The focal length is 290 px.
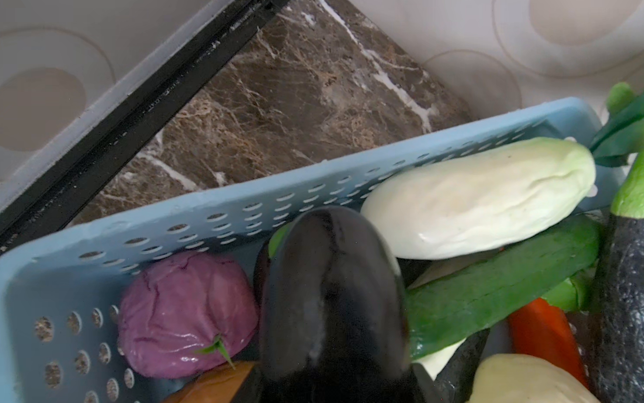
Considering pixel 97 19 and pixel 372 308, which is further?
pixel 97 19

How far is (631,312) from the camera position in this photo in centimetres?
14.5

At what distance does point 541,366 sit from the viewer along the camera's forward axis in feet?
0.50

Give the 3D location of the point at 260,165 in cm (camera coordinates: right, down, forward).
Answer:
(-4.2, -2.2, 20.5)

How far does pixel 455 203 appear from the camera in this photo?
13.8 centimetres

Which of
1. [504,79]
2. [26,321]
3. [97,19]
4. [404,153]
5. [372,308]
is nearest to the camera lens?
[372,308]

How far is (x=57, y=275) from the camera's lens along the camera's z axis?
0.354 feet

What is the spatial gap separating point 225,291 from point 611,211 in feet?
0.68

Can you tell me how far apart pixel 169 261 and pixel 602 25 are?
284mm

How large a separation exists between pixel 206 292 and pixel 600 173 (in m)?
0.23

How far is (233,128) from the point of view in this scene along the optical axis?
0.21m

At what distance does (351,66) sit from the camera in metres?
0.24

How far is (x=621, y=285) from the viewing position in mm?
148

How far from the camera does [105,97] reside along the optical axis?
0.23 meters

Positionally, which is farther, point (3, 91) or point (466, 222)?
point (3, 91)

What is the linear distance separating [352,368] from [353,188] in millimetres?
100

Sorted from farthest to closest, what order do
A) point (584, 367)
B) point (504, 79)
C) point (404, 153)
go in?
point (504, 79)
point (584, 367)
point (404, 153)

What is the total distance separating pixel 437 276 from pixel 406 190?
1.82 inches

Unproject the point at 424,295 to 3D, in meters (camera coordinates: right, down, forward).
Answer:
(0.048, 0.041, 0.134)

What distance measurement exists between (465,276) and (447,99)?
0.17 m

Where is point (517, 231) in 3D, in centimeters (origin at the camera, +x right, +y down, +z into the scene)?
(10.0, 1.4, 14.4)

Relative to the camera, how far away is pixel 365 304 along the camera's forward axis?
69 mm

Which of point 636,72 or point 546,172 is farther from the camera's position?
point 636,72
